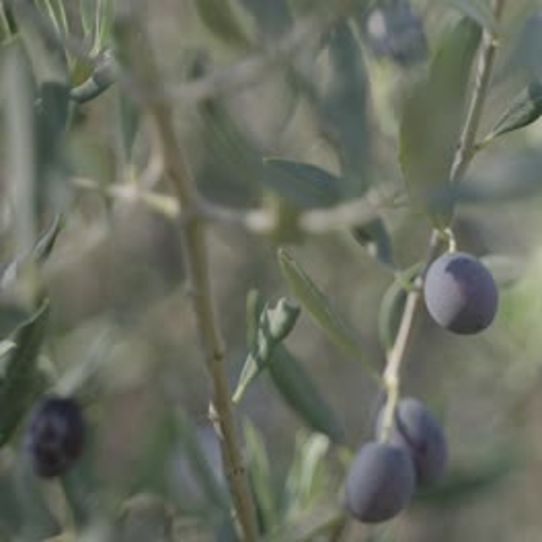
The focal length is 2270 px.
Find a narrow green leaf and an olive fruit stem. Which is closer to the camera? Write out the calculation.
Narrow green leaf: pixel (438, 120), depth ≈ 44.6 cm
Olive fruit stem: pixel (403, 341), depth ≈ 58.3 cm
Depths: 44.6 < 58.3
Closer: narrow green leaf
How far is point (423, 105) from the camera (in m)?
0.45
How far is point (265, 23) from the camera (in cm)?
46.2
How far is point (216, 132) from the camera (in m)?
0.47
